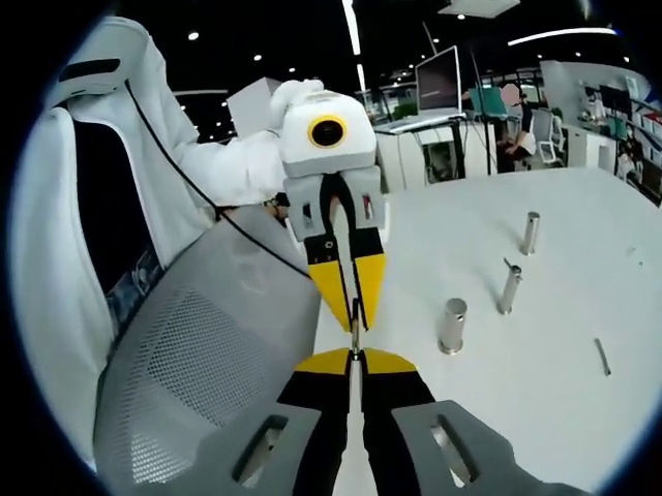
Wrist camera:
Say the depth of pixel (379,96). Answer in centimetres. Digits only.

383.4

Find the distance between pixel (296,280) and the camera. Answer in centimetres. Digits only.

32.4

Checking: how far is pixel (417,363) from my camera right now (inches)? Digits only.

7.6

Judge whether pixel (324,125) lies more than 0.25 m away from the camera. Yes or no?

no

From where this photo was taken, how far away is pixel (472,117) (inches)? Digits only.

63.1

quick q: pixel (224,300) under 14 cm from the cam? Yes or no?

no

